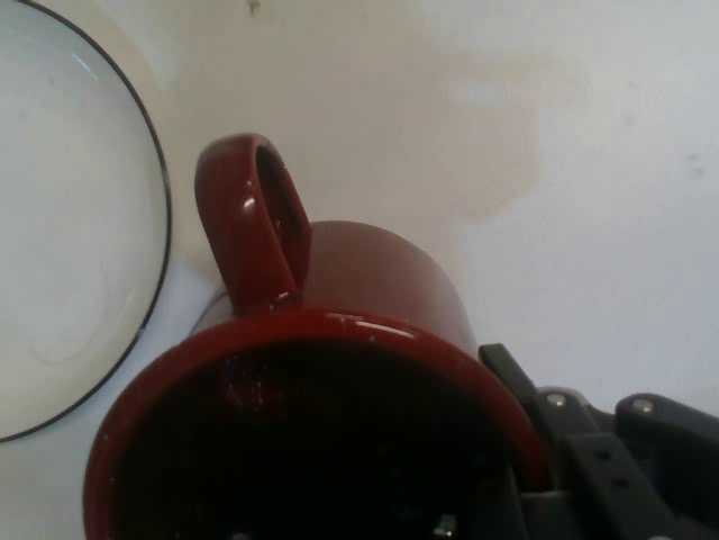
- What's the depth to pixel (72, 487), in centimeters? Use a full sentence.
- The depth at pixel (72, 487) is 30.6 cm.
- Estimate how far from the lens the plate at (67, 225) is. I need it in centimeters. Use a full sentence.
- As far as I can tell, the plate at (67, 225) is 29.7 cm from the camera.
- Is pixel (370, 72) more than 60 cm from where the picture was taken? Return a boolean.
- false
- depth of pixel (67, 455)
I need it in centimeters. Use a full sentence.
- Seen from the camera, pixel (67, 455) lies at a depth of 30.6 cm.
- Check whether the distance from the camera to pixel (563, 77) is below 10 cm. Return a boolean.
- false
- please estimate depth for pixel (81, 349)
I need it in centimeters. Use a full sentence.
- Pixel (81, 349) is at a depth of 29.8 cm.
